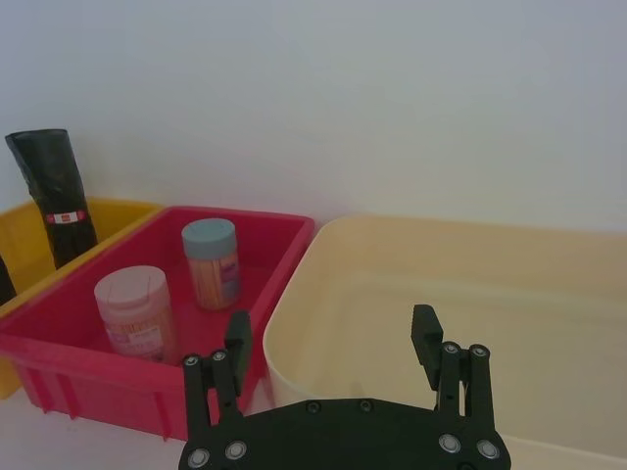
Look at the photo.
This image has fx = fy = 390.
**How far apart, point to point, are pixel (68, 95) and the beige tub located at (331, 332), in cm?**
Approx. 38.9 centimetres

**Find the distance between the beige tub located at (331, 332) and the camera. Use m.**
Approx. 0.343 metres

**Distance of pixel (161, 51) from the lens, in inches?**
Approx. 15.1 inches

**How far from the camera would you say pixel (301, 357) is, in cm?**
Approx. 31.1 centimetres

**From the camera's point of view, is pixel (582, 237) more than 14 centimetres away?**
Yes

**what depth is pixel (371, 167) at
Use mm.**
Approx. 386 millimetres

